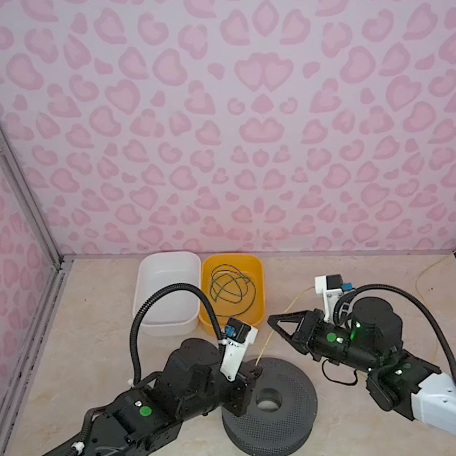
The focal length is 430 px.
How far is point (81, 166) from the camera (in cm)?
104.2
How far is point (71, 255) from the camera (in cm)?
126.0
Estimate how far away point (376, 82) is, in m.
0.902
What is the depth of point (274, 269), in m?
1.207
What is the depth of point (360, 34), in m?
0.839
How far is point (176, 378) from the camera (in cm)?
56.4
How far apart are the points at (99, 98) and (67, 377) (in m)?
0.632
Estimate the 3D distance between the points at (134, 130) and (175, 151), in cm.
10.4
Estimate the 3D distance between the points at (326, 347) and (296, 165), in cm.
54.7
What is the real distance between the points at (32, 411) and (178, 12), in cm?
87.9
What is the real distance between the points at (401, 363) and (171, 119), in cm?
71.5
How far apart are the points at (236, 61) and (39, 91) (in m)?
0.423
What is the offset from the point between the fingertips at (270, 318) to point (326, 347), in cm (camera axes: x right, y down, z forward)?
8.2, 4.2, -8.3
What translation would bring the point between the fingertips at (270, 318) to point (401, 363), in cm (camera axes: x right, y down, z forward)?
18.2, 5.8, -14.2
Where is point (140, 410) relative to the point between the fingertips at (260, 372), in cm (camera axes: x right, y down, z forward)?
-16.7, 1.0, -20.5
